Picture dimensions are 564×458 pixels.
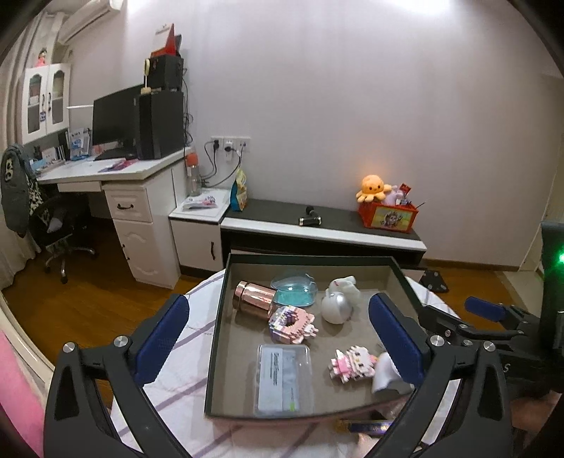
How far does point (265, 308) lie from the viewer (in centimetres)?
26.5

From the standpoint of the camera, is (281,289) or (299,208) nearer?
(281,289)

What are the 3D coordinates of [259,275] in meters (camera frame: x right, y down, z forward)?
(-0.027, 0.067, 0.336)

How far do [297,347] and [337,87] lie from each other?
126.9 cm

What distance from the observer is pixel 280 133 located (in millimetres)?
1175

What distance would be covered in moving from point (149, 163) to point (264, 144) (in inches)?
26.09

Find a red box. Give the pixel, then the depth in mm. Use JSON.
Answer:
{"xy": [387, 217], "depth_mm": 1142}

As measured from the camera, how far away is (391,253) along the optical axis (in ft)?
3.596

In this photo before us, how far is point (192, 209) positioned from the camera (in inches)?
44.32

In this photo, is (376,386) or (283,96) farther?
(283,96)

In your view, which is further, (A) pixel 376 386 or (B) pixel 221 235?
(B) pixel 221 235

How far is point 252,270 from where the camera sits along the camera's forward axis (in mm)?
332

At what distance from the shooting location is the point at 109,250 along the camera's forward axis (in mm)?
1373

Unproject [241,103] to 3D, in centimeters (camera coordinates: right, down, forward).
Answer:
(-20.3, -75.0, 109.1)

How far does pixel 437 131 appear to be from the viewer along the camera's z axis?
1.019 m

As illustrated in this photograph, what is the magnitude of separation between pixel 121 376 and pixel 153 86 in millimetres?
1238

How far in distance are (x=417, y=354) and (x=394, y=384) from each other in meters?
0.191

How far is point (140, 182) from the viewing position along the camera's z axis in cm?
82.4
